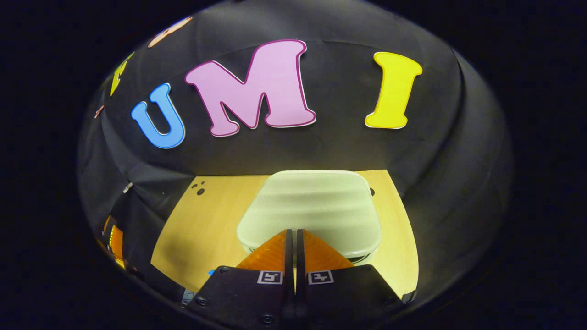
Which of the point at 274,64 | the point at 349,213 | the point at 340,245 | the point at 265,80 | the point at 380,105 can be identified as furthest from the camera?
the point at 380,105

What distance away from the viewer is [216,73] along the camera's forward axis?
27.2 cm

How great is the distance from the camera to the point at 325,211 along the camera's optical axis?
0.176 metres

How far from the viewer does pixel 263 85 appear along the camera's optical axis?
0.316 meters

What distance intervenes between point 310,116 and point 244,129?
0.692ft

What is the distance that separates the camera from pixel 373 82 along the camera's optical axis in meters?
0.283

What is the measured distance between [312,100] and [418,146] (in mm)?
488

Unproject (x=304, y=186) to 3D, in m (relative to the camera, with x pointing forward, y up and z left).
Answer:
(0.234, -0.031, -0.017)

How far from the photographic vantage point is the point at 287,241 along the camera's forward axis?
109 mm

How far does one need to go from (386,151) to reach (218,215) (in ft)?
2.525

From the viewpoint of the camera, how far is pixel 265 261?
0.260ft

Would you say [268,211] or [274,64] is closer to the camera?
[268,211]

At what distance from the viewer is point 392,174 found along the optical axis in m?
0.622

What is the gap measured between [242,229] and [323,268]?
4.79 inches

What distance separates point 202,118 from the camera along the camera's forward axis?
0.393 m

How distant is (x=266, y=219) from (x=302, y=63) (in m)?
0.372

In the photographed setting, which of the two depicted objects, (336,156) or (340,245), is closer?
(340,245)

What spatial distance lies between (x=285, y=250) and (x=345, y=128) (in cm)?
42.4

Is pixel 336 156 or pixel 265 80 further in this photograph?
pixel 336 156

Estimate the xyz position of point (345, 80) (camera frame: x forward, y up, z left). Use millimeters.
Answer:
(295, 254, -129)

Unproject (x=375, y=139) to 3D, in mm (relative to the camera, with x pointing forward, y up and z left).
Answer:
(449, 119, -282)

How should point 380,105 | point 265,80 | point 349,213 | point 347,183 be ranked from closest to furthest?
point 349,213 → point 347,183 → point 265,80 → point 380,105

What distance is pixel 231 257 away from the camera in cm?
40.0
